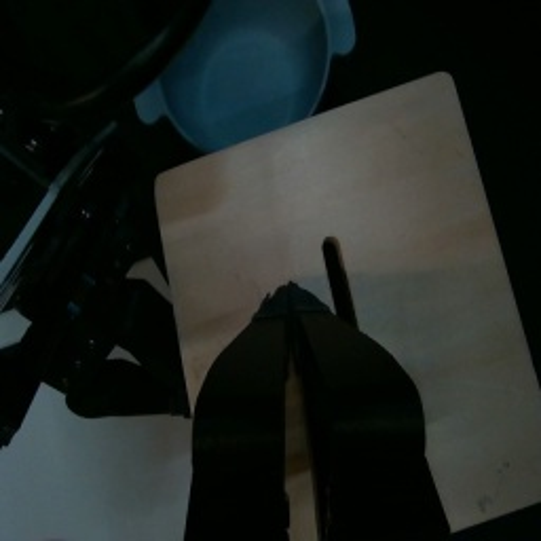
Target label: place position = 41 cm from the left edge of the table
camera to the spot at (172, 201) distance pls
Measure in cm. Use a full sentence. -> The distance between the lens and the spot at (172, 201) is 14.2 cm.
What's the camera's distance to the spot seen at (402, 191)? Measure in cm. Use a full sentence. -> From the viewpoint of this photo, the spot seen at (402, 191) is 13.9 cm away.
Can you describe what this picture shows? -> A dim view past dark gripper jaws shows a pale wooden board with a slot in it, a blue bowl with handles beyond it, and dark equipment to the left.
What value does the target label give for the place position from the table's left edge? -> The label gives a place position of 41 cm.
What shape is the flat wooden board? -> It is roughly rectangular with rounded corners.
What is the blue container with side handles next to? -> A wooden board
